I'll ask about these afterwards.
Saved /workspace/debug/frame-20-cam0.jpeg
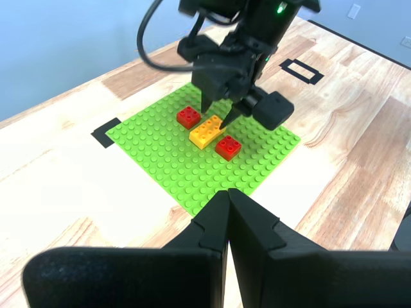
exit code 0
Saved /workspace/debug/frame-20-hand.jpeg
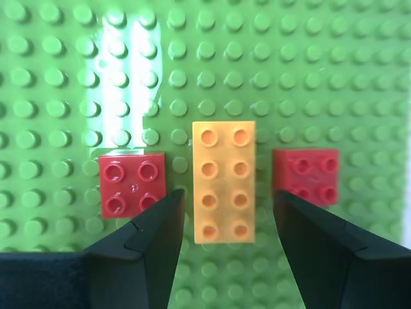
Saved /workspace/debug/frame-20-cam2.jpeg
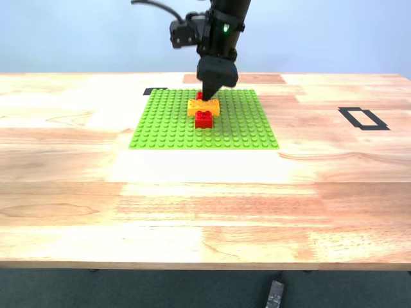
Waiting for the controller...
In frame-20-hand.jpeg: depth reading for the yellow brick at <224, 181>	127 mm
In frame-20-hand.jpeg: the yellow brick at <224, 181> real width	31 mm
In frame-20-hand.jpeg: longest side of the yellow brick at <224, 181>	62 mm
